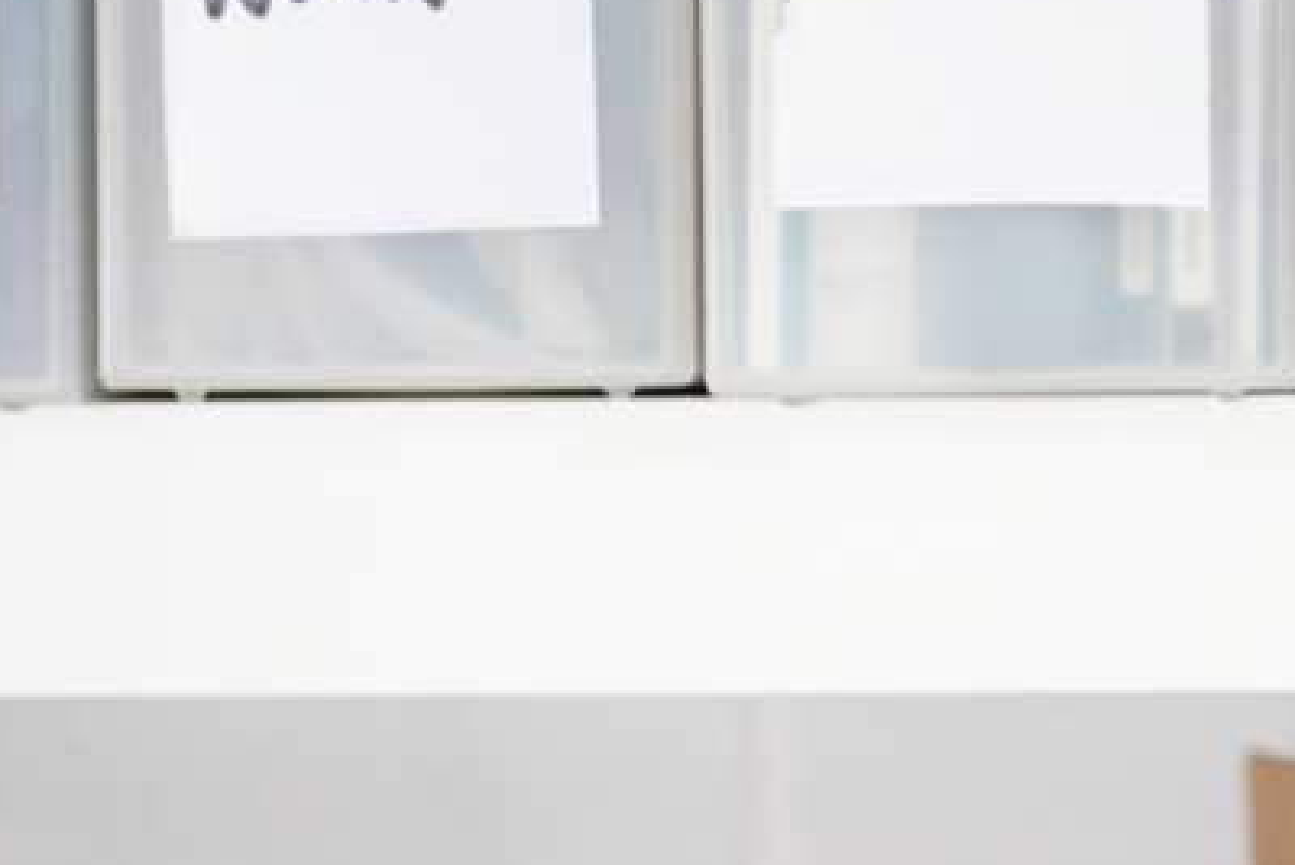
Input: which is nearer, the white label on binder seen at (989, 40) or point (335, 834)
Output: The white label on binder seen at (989, 40).
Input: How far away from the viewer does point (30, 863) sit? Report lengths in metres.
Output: 0.99 metres.
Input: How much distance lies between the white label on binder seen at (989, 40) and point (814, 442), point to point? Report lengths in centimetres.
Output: 7 centimetres.
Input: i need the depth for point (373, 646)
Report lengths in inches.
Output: 30 inches.
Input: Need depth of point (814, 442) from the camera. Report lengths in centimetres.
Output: 76 centimetres.
